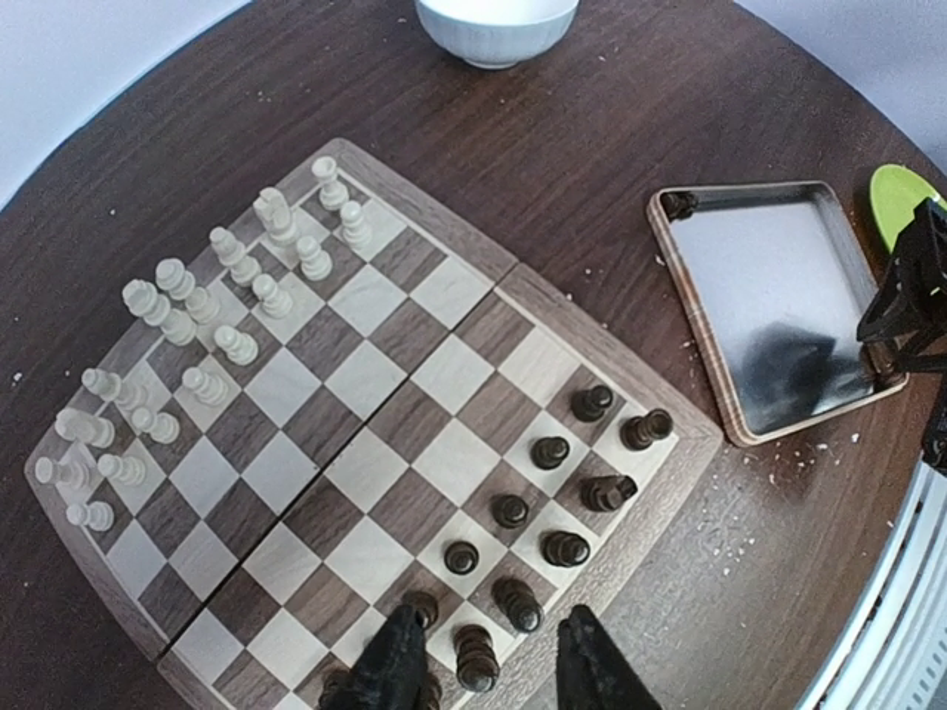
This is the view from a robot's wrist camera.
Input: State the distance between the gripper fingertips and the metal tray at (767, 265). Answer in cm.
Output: 30.5
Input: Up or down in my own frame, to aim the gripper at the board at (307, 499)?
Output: down
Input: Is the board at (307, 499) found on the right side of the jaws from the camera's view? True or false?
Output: false
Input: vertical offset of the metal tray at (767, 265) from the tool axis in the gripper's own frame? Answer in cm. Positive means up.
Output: 2.8
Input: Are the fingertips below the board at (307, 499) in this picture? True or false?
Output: true
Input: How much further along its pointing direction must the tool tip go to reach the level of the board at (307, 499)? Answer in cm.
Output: 10.8
